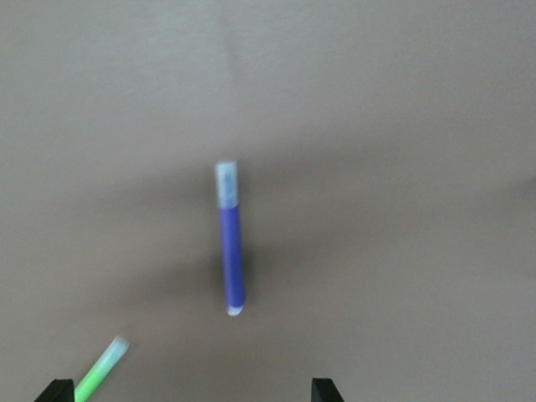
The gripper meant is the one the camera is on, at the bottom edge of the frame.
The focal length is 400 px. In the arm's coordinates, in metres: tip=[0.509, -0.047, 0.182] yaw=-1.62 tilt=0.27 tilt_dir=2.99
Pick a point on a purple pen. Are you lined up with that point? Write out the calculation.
Purple pen: pixel (226, 169)
Where the gripper would land: (212, 230)
Offset right in the image ≈ 0.013 m
Offset up in the image ≈ 0.053 m
Image right, in the arm's axes = (cos(yaw), sin(yaw)) = (cos(-1.62), sin(-1.62)) = (-0.049, -0.999)
Image up, in the arm's axes = (-sin(yaw), cos(yaw)) = (0.999, -0.049)
Move = offset right × image right + offset up × image up = 0.013 × (-0.049, -0.999) + 0.053 × (0.999, -0.049) = (0.052, -0.016) m
Target = tip + move = (0.509, -0.047) + (0.052, -0.016) = (0.561, -0.063) m
Distance to move = √(0.052² + (-0.016)²) = 0.054 m
Lined up (within 0.02 m)? 0.054 ≥ 0.02, so no
